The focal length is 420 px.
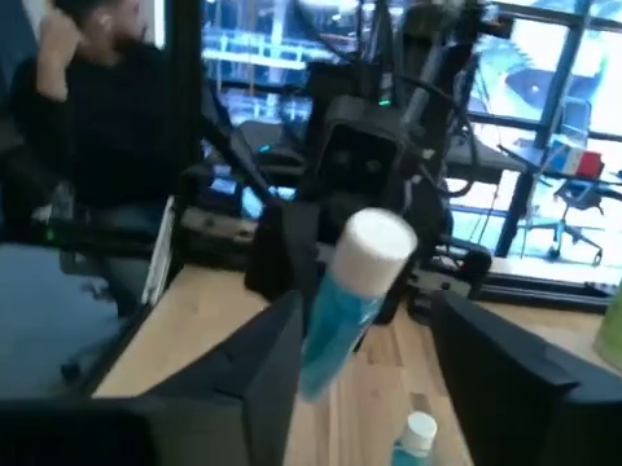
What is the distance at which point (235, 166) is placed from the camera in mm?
595

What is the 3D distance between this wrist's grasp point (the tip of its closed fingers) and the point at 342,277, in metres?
0.024

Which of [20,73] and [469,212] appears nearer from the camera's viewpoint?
[20,73]

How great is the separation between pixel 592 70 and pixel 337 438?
12.471ft

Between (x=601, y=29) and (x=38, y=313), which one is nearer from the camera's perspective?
(x=38, y=313)

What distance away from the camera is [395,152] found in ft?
0.789

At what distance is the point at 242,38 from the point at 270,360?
357.9cm

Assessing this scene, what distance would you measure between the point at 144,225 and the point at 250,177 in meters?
0.211

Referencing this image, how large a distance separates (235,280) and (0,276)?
1.908 m

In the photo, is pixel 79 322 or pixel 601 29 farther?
pixel 601 29

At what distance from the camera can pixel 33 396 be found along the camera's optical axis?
1.380 metres

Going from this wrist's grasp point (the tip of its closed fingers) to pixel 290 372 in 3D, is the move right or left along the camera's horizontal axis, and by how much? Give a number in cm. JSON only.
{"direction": "left", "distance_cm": 2.0}

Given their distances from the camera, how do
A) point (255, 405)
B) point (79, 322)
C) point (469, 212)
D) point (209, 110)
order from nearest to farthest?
point (255, 405), point (209, 110), point (79, 322), point (469, 212)

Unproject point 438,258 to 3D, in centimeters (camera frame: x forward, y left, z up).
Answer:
(25.0, -7.7, -1.5)

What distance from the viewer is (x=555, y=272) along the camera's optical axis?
73.3 centimetres

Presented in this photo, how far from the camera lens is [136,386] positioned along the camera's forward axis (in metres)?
0.417

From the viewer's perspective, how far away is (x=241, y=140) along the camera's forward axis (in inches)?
24.22

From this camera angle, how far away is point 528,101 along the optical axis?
332.6cm

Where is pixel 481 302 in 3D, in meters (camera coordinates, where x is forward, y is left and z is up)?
(0.644, -0.268, -0.109)

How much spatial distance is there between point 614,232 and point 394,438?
348.3cm

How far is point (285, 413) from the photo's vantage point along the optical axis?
8.5cm

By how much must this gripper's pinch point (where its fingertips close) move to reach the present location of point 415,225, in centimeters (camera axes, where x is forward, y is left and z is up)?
(13.5, -4.5, 2.3)

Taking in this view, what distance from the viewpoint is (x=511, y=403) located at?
2.62 inches

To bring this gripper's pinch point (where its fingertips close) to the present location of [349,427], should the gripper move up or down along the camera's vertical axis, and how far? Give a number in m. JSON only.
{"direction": "down", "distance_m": 0.167}

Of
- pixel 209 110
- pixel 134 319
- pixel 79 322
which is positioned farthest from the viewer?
pixel 79 322

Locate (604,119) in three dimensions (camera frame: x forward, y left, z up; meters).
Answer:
(3.195, -2.337, 0.903)

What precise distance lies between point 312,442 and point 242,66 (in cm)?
334.3
